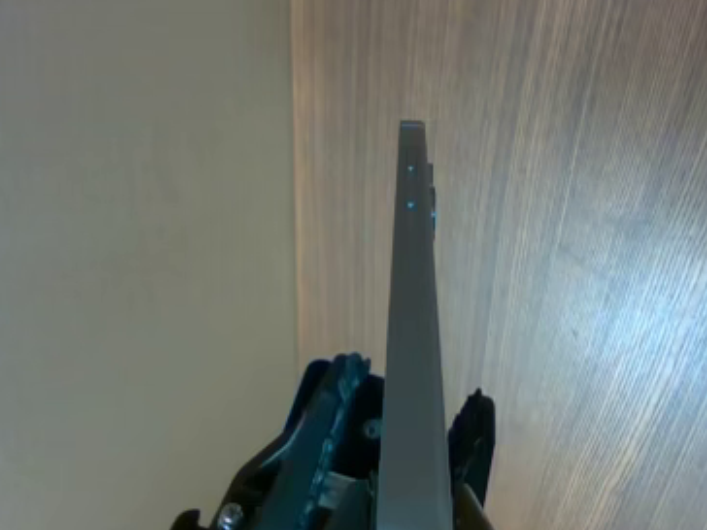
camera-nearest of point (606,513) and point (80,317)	Point (606,513)
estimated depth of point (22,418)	54 cm
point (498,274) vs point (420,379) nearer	Point (420,379)
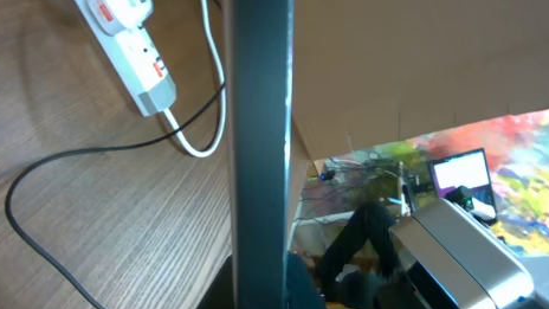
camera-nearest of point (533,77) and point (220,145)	Point (220,145)
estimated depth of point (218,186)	57 cm
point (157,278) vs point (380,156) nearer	Point (157,278)
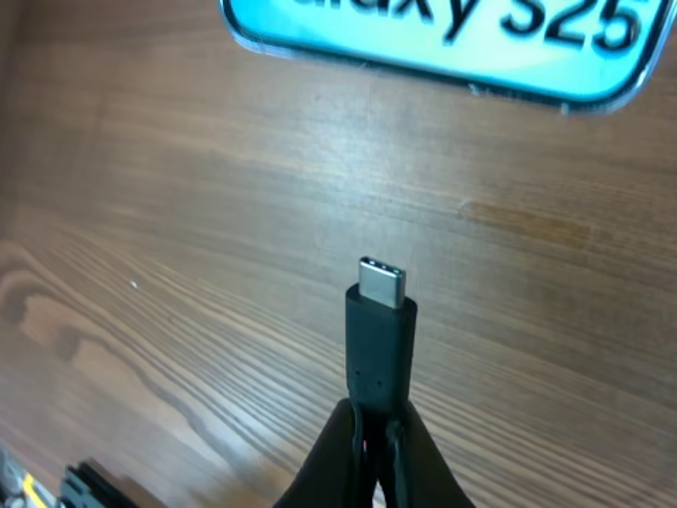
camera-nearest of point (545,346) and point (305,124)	Point (545,346)
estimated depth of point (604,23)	6 cm
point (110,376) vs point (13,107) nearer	Point (110,376)
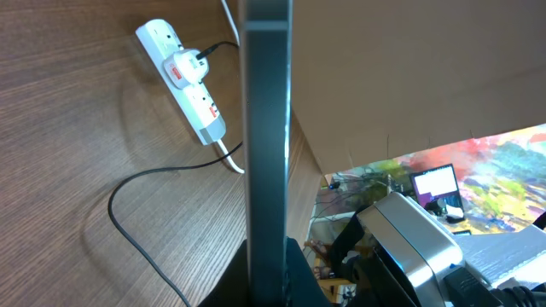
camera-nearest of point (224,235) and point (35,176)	Point (35,176)
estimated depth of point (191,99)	43 cm
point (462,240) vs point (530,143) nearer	Point (462,240)
